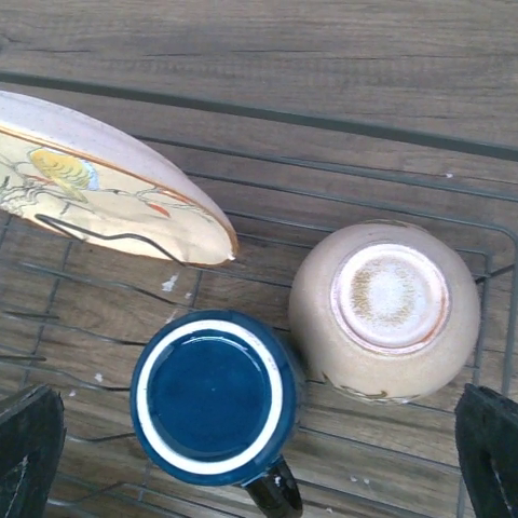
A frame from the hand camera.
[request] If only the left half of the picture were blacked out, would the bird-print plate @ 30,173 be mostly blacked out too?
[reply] yes
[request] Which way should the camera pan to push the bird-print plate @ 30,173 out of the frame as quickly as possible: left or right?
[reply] right
